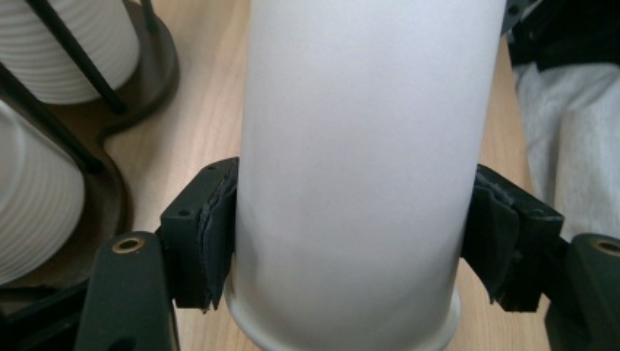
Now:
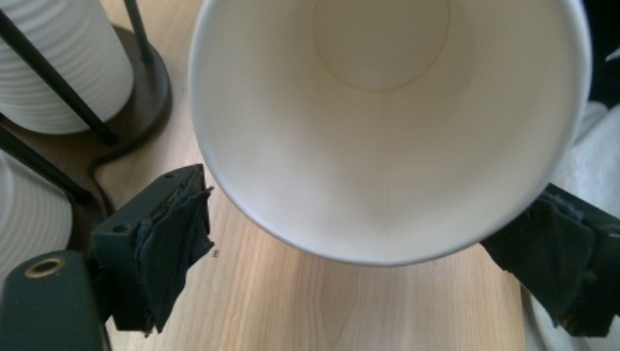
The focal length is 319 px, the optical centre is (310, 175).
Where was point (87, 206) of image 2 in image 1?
[98, 176]
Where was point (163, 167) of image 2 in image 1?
[173, 137]
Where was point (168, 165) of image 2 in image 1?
[179, 136]
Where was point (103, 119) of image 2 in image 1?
[112, 86]
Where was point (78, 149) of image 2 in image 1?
[86, 119]
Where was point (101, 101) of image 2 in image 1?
[109, 68]
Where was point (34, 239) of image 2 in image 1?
[48, 203]
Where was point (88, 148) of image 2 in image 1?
[97, 118]
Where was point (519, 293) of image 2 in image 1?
hidden
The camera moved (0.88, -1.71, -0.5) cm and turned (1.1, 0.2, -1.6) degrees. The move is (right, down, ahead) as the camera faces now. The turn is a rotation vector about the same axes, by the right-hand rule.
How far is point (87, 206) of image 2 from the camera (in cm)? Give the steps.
Same point in image 1: (98, 176)
Lens distortion: small
Corrected for the turn = (98, 176) rotated by (-1.1, -0.2, 1.6) degrees = (96, 176)
Parallax in y = 176 - 206 = -30 px
Pixels from centre = 176 - 175 = 1 px
Depth = (focal length × move down - pixels from centre × move ahead) / parallax = (319 × (-1.71) - 1 × (-0.5)) / (-30) = (-545.49 - (-0.5)) / (-30) = -544.99 / (-30) = 18.2 cm
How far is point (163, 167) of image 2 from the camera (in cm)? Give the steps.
Same point in image 1: (173, 137)
Lens distortion: small
Corrected for the turn = (173, 137) rotated by (-1.1, -0.2, 1.6) degrees = (173, 139)
Parallax in y = 139 - 167 = -28 px
Pixels from centre = 139 - 175 = -36 px
Depth = (focal length × move down - pixels from centre × move ahead) / parallax = (319 × (-1.71) - (-36) × (-0.5)) / (-28) = (-545.49 - 18) / (-28) = -563.49 / (-28) = 20.1 cm
